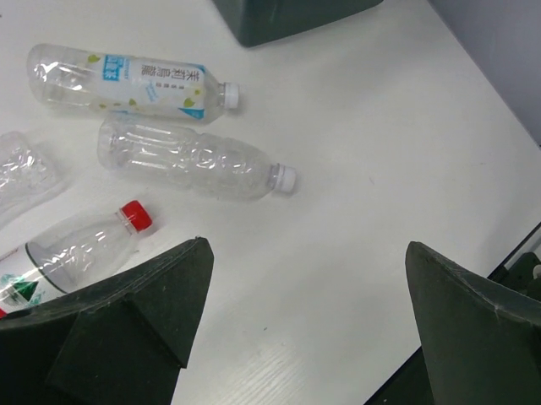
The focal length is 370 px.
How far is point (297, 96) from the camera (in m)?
0.510
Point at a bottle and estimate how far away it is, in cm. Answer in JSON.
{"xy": [101, 82], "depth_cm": 38.1}
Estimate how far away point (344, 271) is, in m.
0.469
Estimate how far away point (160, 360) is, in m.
0.104
